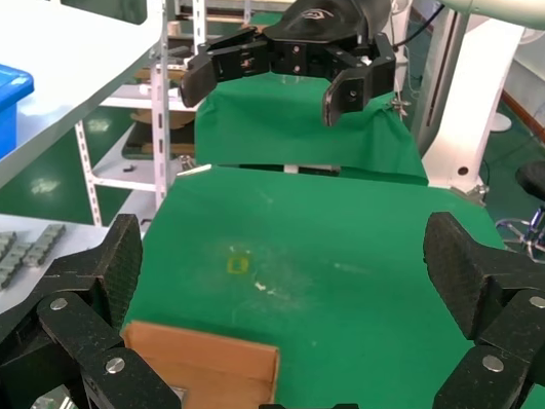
nearer to lens (the box located at x=198, y=368 / pixel x=470, y=179): box located at x=198, y=368
pixel x=482, y=75 vs pixel x=359, y=208 nearer: pixel x=359, y=208
depth reading for pixel x=267, y=163 (inches): 54
depth of pixel x=240, y=279 (inches): 26
closest to lens, pixel x=189, y=120 or pixel x=22, y=325: pixel x=22, y=325
